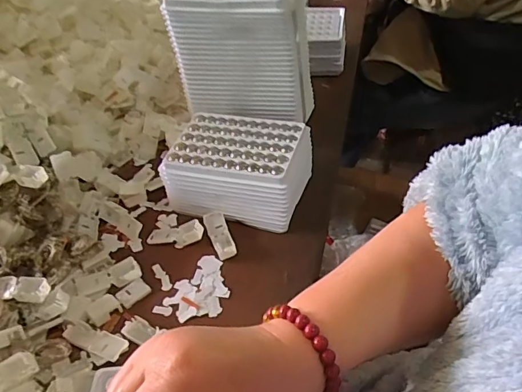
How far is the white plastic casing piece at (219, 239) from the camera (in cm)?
44.4
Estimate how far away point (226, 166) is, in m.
0.43
